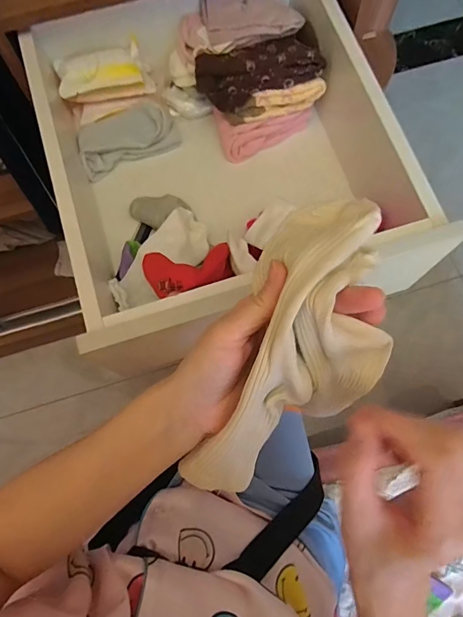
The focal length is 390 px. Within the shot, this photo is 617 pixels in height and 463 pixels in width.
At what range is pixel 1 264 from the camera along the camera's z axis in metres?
1.136

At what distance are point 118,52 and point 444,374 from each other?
1.152 m

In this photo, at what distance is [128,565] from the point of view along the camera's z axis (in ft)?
1.023

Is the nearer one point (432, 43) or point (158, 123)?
point (158, 123)

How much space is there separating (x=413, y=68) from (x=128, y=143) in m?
1.594

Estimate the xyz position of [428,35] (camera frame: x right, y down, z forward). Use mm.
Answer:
(846, -1164, 1772)

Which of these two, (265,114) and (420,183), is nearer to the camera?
(420,183)

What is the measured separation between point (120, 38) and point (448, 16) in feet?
6.197

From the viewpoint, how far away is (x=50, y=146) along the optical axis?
469 mm

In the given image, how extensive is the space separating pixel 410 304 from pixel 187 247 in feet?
3.222

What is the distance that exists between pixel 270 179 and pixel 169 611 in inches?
21.88

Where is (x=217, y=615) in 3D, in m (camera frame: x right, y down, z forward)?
(-0.011, 0.252, 0.300)

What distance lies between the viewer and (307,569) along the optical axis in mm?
397

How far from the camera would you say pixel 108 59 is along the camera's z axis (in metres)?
0.586

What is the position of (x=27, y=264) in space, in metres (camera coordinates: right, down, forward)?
(-0.608, -0.127, 1.171)

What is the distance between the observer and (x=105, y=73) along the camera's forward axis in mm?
578

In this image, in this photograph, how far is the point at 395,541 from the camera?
20.0 centimetres

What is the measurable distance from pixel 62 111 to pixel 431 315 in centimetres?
112.7

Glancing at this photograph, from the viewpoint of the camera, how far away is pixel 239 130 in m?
0.589

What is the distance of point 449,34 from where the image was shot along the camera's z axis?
1.776m

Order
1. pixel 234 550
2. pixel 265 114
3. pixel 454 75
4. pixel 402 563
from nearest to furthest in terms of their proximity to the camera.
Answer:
pixel 402 563, pixel 234 550, pixel 265 114, pixel 454 75

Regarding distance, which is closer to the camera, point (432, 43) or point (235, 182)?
point (235, 182)

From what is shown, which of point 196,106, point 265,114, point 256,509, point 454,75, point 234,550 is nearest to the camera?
point 234,550
